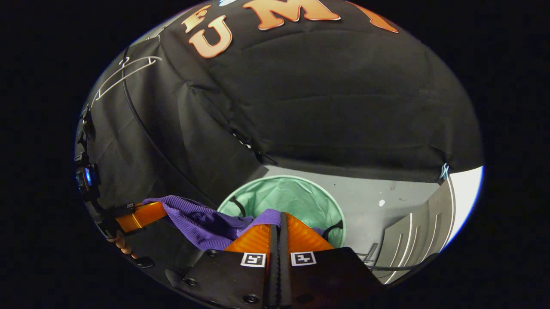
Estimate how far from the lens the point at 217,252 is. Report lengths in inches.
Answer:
approx. 2.5 inches
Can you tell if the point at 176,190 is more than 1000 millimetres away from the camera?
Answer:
no
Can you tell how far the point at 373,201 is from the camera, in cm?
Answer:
approx. 70.3 centimetres
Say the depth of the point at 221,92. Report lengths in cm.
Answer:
approx. 73.4 centimetres
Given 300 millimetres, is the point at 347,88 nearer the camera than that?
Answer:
no
